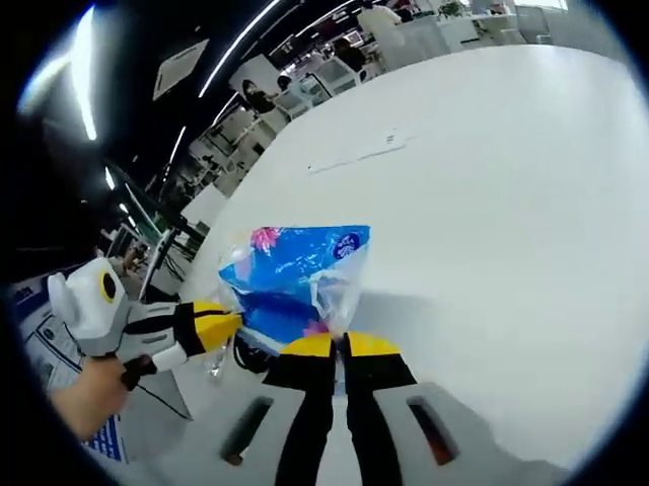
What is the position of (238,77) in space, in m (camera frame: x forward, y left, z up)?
(3.831, 2.395, 4.005)

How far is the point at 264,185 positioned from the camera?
24.10 inches

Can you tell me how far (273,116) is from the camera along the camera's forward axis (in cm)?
317.2

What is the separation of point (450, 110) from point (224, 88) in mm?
5732

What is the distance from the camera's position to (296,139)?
0.716m

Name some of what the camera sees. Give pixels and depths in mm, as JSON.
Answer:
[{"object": "long white strip", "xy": [355, 157], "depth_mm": 377}, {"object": "blue tissue pack", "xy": [294, 268], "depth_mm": 156}]

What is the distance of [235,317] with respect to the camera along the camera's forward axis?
0.170 metres

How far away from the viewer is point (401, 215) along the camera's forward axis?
0.782 ft

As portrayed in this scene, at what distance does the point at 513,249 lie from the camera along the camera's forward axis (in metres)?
0.138

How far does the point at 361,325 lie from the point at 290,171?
1.483ft

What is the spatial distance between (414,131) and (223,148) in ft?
17.944

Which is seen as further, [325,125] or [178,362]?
[325,125]

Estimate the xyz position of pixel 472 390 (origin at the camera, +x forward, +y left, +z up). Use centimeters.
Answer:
(10.1, -10.0, -11.1)

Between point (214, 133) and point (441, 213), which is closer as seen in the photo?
point (441, 213)

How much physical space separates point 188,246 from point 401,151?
5.841 feet

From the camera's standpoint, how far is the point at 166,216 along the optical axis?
2.181 ft

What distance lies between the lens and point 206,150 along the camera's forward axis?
14.076 ft

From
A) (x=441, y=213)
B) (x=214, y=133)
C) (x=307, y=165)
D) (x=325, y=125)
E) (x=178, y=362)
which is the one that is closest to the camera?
(x=178, y=362)
